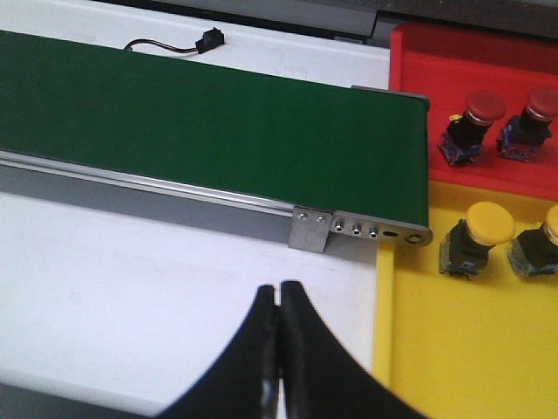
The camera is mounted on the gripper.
Question: How far off is the red button @ (485, 105) from the fingertips in each gripper direction in inches? Count right and down and forward as positive.
Answer: [+7.6, -0.4, +12.6]

Question: Please report the up or down distance, in the wrist camera image, between the gripper's pointing line and the yellow tray @ (466, 348). In inches, please. Positive means down.
Answer: +6.7

Question: Would you say the yellow tray @ (466, 348) is left or right of the gripper?
Answer: right

Question: Do we move right or left to line up with the yellow button @ (491, 224)?
Answer: right

